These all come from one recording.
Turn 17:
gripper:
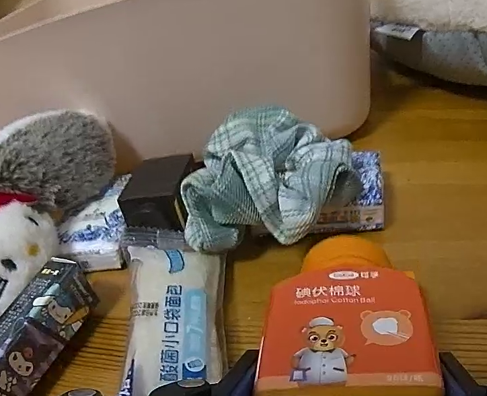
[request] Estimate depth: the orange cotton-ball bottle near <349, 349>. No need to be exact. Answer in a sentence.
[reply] The depth is 12 cm.
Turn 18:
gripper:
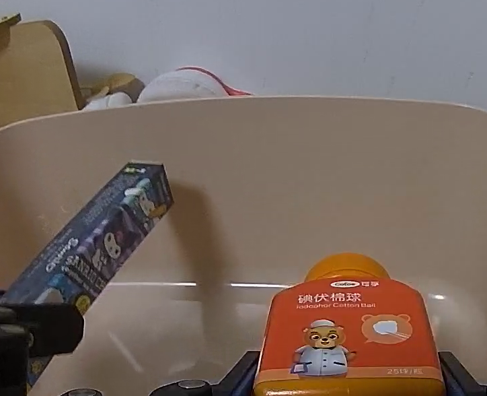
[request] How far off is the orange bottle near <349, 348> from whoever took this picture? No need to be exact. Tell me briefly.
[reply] Roughly 12 cm from the viewpoint.
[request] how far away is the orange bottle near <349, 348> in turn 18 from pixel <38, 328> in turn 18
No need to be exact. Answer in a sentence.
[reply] They're about 10 cm apart.
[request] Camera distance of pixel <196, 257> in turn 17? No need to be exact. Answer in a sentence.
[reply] It's about 23 cm away.
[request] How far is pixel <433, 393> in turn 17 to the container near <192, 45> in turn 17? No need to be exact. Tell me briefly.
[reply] About 22 cm apart.
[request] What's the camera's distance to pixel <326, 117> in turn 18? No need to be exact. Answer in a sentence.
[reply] I'd say 24 cm.
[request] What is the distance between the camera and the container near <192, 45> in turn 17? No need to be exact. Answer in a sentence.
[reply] It's 27 cm away.
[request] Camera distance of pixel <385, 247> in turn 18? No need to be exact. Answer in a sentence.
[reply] That's 26 cm.
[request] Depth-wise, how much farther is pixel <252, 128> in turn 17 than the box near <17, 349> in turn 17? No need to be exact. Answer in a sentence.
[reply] It's 6 cm deeper.
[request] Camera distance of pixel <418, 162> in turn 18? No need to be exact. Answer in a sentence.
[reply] I'd estimate 23 cm.
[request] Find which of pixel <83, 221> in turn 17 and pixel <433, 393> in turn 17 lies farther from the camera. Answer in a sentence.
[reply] Pixel <83, 221> in turn 17 is the more distant one.
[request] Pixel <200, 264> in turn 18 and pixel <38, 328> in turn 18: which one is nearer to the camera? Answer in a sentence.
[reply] Pixel <38, 328> in turn 18 is the nearer one.
